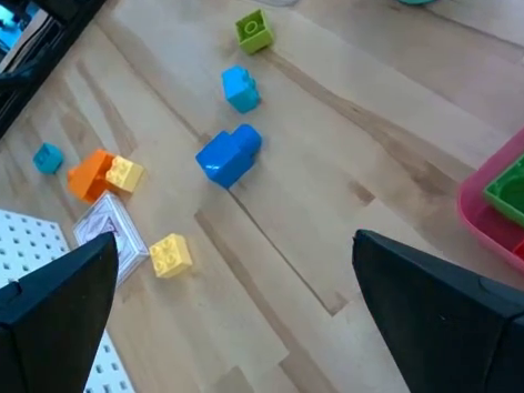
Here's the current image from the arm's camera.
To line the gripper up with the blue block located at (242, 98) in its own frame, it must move 18 millimetres up.
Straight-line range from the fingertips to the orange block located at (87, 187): 346 millimetres.
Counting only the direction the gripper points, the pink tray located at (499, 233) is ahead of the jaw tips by 111 millimetres.
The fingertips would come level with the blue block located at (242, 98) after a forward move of 259 millimetres.
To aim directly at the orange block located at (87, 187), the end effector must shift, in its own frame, down.
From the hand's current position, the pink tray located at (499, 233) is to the right.
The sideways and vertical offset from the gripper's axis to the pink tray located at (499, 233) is 176 millimetres right and 51 millimetres down.
